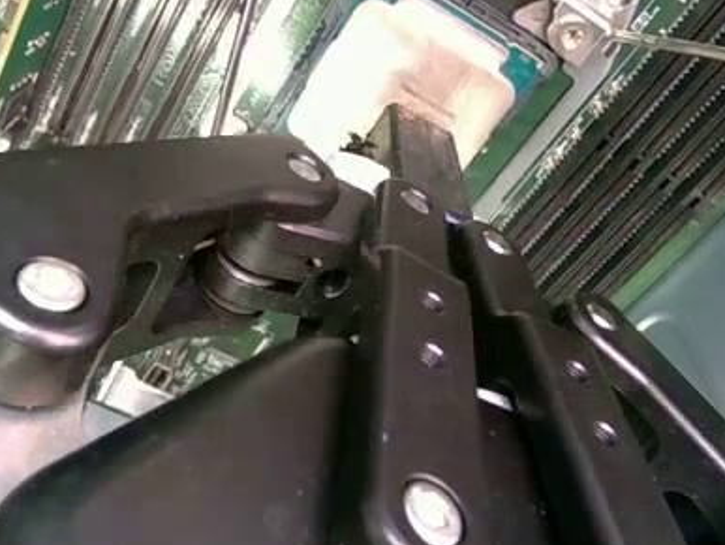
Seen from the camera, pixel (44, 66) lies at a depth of 0.17 m.
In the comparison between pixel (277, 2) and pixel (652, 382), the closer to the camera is pixel (652, 382).
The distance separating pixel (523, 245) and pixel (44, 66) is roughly 0.13 m.
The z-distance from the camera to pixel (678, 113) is 0.18 m.
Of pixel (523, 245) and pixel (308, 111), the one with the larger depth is pixel (523, 245).
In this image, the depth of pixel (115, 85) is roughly 0.17 m.
